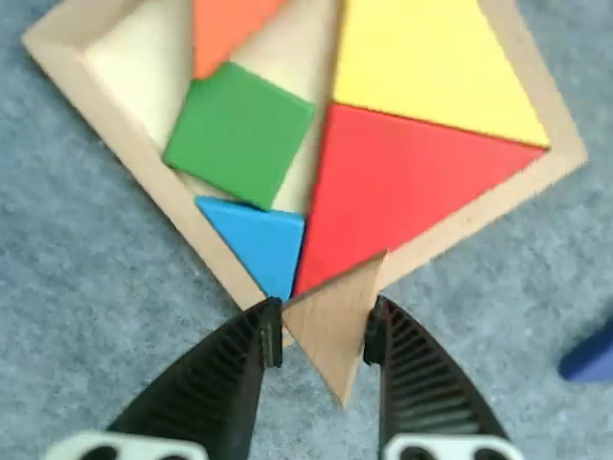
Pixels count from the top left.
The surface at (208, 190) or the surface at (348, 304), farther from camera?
The surface at (208, 190).
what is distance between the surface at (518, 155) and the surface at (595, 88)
Approximately 0.036 meters.
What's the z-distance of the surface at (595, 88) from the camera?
Approximately 0.139 meters.
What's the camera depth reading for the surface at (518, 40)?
Approximately 0.125 meters.
